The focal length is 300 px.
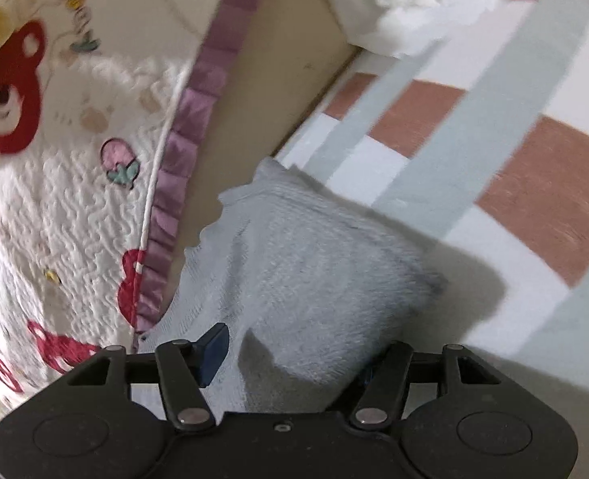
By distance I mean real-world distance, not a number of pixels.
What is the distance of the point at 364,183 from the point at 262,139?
231 mm

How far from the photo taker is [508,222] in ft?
0.343

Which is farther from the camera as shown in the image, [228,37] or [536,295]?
[228,37]

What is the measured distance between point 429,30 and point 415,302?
278mm

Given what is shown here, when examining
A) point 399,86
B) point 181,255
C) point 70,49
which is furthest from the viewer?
point 181,255

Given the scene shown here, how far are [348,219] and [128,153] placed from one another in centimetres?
35.3

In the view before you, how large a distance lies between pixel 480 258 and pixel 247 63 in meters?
0.344

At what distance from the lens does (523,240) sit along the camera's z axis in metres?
0.096

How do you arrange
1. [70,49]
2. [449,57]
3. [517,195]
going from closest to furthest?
1. [517,195]
2. [449,57]
3. [70,49]

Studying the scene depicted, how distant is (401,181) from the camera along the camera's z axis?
0.570ft

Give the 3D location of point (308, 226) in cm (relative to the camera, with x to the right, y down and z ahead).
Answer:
(0.7, -0.7, 16.0)

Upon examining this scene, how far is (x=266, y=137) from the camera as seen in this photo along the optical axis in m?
0.393

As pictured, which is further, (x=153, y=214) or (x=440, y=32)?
(x=153, y=214)

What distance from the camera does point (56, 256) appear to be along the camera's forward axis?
1.356 feet

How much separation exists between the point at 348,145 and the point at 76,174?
0.386 m

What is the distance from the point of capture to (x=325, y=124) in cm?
31.2

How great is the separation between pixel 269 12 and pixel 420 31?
0.601 ft

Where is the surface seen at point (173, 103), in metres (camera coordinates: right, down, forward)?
(-0.149, -0.174, 0.332)

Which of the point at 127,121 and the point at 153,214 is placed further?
the point at 153,214

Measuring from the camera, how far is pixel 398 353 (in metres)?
0.088

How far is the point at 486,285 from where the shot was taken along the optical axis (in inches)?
4.00

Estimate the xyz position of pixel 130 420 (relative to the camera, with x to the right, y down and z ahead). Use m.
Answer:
(-0.034, 0.037, 0.048)

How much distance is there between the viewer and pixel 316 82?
0.368m
